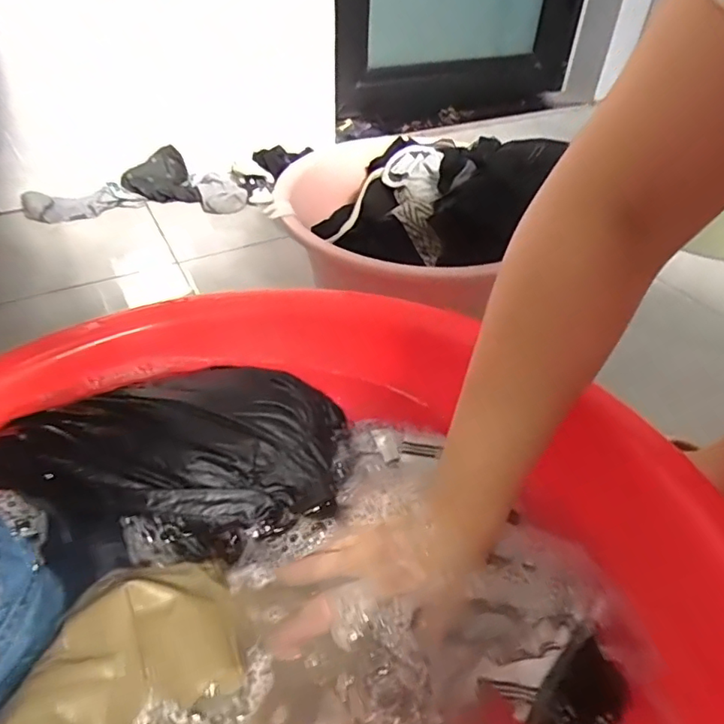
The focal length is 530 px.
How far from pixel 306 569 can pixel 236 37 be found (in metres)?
0.783

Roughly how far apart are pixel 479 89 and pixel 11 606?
1.320 metres

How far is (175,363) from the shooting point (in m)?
0.411

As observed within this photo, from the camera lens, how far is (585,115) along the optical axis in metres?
1.257

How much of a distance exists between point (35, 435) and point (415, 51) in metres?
1.127

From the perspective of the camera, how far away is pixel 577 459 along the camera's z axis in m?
0.354

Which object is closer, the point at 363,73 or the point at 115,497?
the point at 115,497

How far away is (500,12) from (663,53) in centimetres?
116.5

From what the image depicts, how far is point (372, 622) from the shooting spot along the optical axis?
0.291 metres

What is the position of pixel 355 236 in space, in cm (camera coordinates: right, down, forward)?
(-0.8, -16.1, 68.6)

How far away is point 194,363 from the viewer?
1.369 feet

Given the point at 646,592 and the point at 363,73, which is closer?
the point at 646,592

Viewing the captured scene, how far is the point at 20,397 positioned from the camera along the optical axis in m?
0.359

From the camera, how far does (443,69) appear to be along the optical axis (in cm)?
120.0

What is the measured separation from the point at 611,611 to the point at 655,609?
0.023m

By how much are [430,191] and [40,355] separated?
1.530 ft

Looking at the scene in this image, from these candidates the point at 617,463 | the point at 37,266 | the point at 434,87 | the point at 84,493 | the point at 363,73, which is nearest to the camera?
the point at 84,493

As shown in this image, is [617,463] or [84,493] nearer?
[84,493]

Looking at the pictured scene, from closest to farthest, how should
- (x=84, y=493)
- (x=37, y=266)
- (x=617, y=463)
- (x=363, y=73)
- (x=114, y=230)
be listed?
(x=84, y=493), (x=617, y=463), (x=37, y=266), (x=114, y=230), (x=363, y=73)

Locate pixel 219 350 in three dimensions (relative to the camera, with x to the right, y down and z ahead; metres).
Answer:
(-0.112, -0.009, 0.422)

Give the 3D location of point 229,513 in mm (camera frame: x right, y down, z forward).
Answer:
(-79, 91, 319)

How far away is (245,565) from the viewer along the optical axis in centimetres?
32.2

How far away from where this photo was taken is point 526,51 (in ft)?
4.154
